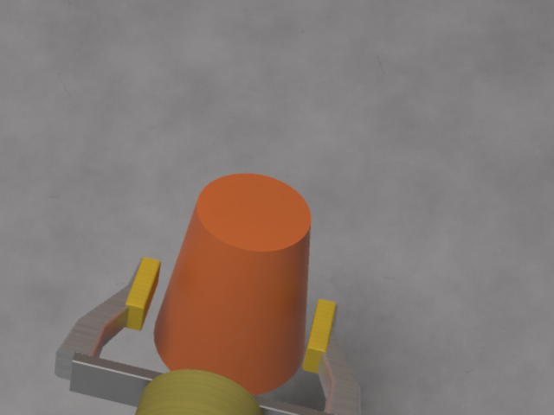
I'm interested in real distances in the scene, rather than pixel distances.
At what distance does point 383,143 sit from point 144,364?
23.5 centimetres

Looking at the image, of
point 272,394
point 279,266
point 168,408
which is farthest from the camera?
point 272,394

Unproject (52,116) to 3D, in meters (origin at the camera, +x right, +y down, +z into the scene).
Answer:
(-0.165, -0.067, 1.047)

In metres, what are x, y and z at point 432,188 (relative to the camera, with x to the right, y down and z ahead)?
(0.110, -0.013, 1.009)

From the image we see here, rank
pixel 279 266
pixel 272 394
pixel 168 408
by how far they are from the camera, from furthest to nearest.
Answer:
1. pixel 272 394
2. pixel 279 266
3. pixel 168 408

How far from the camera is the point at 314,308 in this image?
97.3 centimetres

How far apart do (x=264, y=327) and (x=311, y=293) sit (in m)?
0.286

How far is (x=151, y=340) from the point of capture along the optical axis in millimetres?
968

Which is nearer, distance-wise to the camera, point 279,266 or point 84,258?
point 279,266

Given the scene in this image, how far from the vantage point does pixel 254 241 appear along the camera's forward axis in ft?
2.196

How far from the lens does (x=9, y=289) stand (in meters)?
0.988

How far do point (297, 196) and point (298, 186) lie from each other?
0.316 m

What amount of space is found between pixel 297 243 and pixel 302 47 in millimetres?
413

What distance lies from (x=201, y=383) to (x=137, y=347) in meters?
0.350

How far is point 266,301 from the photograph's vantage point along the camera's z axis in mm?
684

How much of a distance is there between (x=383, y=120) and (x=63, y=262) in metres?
0.252

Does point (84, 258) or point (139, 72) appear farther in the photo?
point (139, 72)

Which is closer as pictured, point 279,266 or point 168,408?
point 168,408

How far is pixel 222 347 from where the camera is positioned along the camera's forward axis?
0.698 metres

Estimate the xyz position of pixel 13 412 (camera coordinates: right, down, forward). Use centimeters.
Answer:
(-17.6, 13.7, 95.0)

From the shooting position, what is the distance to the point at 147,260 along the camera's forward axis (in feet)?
2.303

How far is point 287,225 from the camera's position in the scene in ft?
2.236

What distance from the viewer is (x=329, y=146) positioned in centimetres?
102.7
